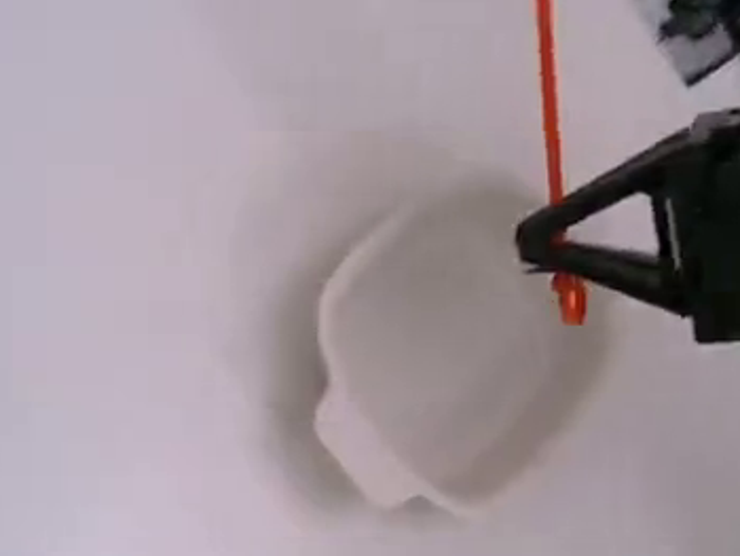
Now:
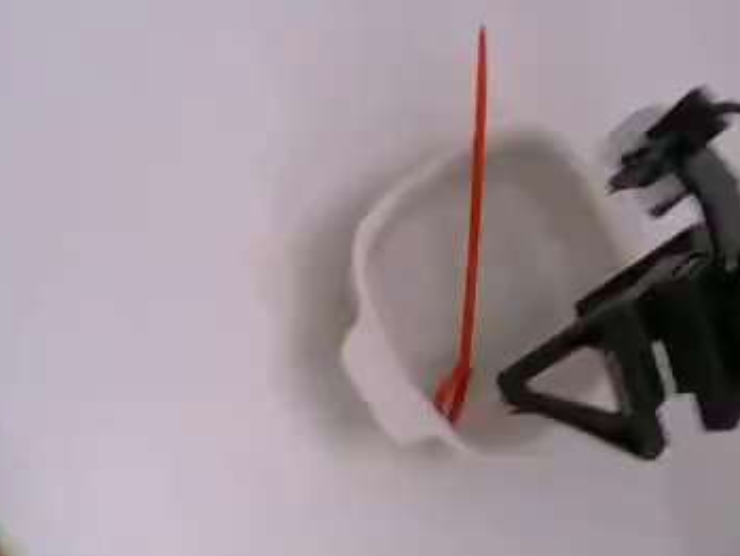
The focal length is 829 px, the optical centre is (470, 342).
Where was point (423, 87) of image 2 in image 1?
[376, 148]
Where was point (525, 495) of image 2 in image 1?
[519, 544]
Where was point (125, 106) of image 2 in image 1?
[76, 207]
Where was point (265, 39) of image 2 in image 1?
[211, 122]
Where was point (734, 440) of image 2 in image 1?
[731, 460]
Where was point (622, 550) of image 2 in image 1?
out of view
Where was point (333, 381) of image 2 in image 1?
[310, 453]
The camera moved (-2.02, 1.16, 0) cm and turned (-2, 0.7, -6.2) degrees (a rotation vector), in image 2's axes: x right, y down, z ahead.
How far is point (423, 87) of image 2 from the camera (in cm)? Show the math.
Same point in image 1: (376, 148)
Lens distortion: small
Without the rotation = (376, 148) rotated by (2, -0.7, 6.2) degrees = (388, 107)
Disparity in x = 388 - 423 = -35 px
Pixels from centre = 388 - 470 = -82 px
Depth = (focal length × move right - pixels from centre × move ahead) / disparity = (829 × (-2.02) - (-82) × 0) / (-35) = (-1674.58 - 0) / (-35) = -1674.58 / (-35) = 47.8 cm
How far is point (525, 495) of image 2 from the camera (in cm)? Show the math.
Same point in image 1: (519, 544)
Lens distortion: small
Without the rotation = (519, 544) rotated by (2, -0.7, 6.2) degrees = (488, 517)
Disparity in x = 488 - 525 = -37 px
Pixels from centre = 488 - 470 = 18 px
Depth = (focal length × move right - pixels from centre × move ahead) / disparity = (829 × (-2.02) - 18 × 0) / (-37) = (-1674.58 - 0) / (-37) = -1674.58 / (-37) = 45.3 cm
